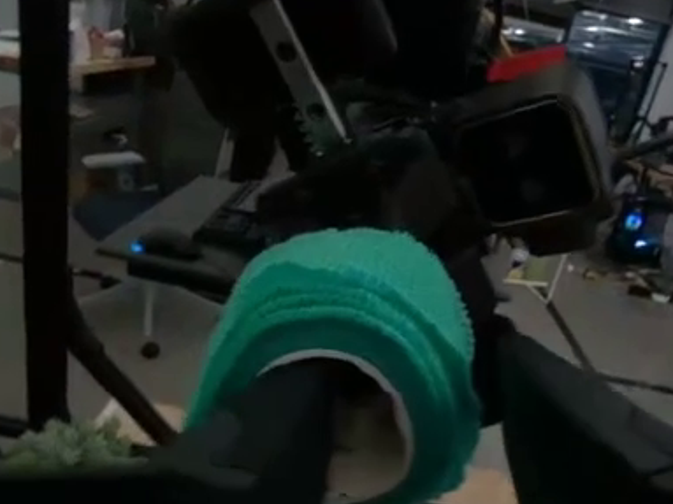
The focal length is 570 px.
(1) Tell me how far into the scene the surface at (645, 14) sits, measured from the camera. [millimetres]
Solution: 4772 mm
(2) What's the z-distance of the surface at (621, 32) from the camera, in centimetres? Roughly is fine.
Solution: 484 cm
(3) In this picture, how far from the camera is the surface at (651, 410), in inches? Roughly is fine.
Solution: 102 in
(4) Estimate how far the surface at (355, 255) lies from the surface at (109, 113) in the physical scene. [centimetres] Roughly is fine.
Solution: 333 cm
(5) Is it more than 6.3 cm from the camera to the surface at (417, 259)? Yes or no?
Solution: Yes
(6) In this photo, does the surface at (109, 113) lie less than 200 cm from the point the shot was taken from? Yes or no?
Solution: No
